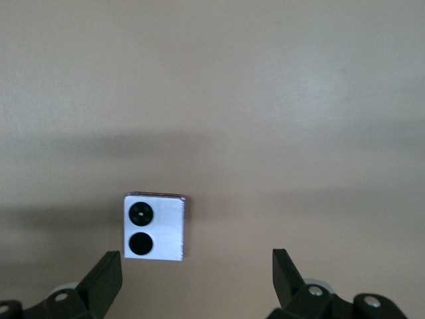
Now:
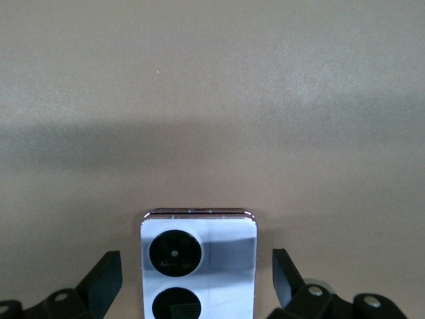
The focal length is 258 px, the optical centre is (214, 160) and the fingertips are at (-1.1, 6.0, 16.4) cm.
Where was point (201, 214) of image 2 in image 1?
[155, 195]
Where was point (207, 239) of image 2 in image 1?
[157, 208]
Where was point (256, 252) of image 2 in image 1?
[183, 216]
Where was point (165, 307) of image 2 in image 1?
[135, 242]
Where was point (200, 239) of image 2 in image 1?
[154, 207]
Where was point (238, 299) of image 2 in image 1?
[172, 241]
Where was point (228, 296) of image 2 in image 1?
[168, 239]
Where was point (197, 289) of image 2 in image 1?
[151, 234]
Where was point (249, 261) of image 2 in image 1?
[178, 221]
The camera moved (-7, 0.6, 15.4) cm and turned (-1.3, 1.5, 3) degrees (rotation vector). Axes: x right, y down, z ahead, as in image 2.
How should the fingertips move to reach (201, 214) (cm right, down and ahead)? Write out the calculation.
Match in image 1: (155, 195)
Lens distortion: small
Without the rotation = (155, 195) rotated by (1.3, -1.5, -3) degrees = (150, 192)
Disparity in x = 150 - 201 = -51 px
Pixels from centre = 150 - 214 = -64 px
Depth = (focal length · move right - pixels from centre · move ahead) / disparity = (258 · (-7) - (-64) · 15.4) / (-51) = (-1806 - (-985.6)) / (-51) = -820.4 / (-51) = 16.1 cm
Right of the camera = (x - centre x) · depth / focal length = (201 - 214) · 16.1 / 258 = -0.8 cm
Down from the camera = (y - centre y) · depth / focal length = (214 - 160) · 16.1 / 258 = 3.4 cm
From the fingertips = (right, down, depth) - fingertips = (-0.8, 3.4, 16.1) - (-1.1, 6.0, 16.4) = (0.3, -2.6, -0.3) cm
Between the fingers? no
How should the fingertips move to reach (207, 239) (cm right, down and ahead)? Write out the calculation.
Match in image 1: (157, 208)
Lens distortion: small
Without the rotation = (157, 208) rotated by (1.3, -1.5, -3) degrees = (153, 205)
Disparity in x = 153 - 207 = -54 px
Pixels from centre = 153 - 214 = -61 px
Depth = (focal length · move right - pixels from centre · move ahead) / disparity = (258 · (-7) - (-61) · 15.4) / (-54) = (-1806 - (-939.4)) / (-54) = -866.6 / (-54) = 16.0 cm
Right of the camera = (x - centre x) · depth / focal length = (207 - 214) · 16.0 / 258 = -0.4 cm
Down from the camera = (y - centre y) · depth / focal length = (239 - 160) · 16.0 / 258 = 4.9 cm
From the fingertips = (right, down, depth) - fingertips = (-0.4, 4.9, 16.0) - (-1.1, 6.0, 16.4) = (0.7, -1.1, -0.4) cm
Between the fingers? maybe
